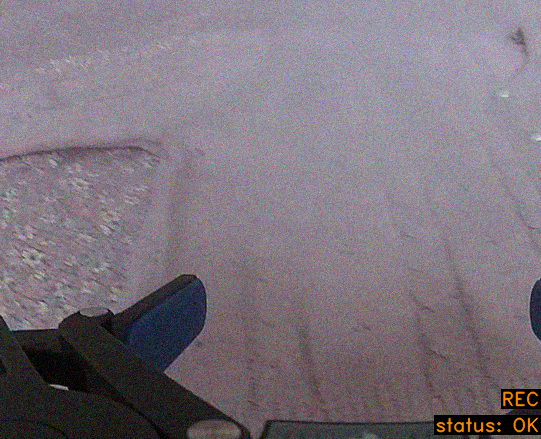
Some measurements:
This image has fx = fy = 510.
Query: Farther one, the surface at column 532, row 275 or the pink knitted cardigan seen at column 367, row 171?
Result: The pink knitted cardigan seen at column 367, row 171
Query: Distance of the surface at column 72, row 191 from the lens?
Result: About 12.0 inches
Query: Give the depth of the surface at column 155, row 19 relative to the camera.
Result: About 23.2 inches
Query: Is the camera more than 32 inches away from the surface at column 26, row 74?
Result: No
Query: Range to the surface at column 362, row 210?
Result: About 10.7 inches
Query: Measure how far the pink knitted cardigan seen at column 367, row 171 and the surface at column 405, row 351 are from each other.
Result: About 5.2 inches
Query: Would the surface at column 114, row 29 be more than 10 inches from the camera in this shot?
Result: Yes
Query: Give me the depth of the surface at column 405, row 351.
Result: About 7.7 inches
